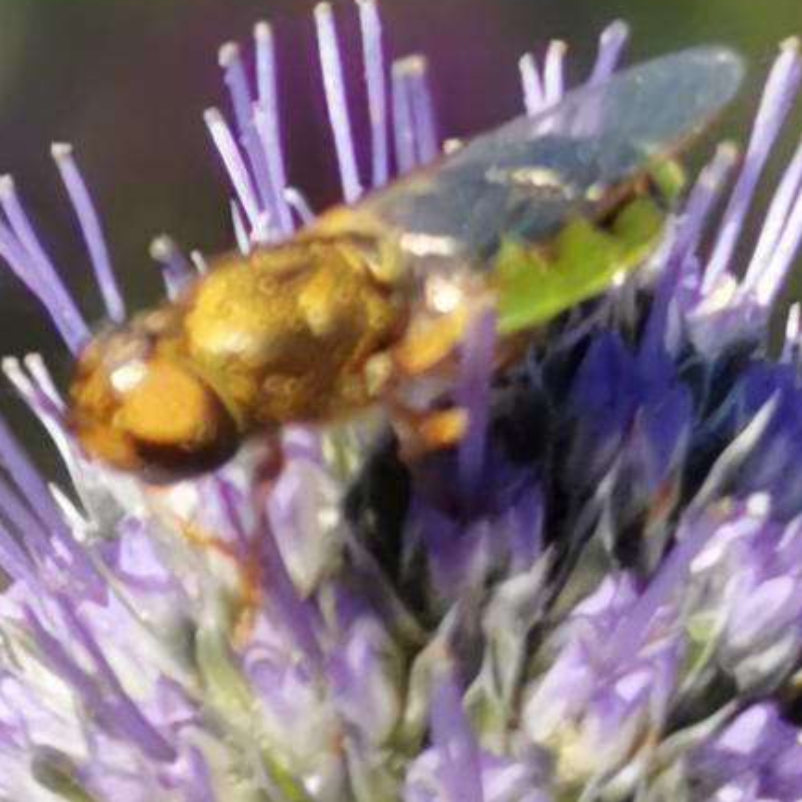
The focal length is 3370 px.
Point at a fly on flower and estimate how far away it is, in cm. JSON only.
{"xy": [402, 280], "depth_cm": 4.5}
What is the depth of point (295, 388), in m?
0.045
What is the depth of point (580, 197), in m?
0.045
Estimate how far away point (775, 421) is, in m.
0.049
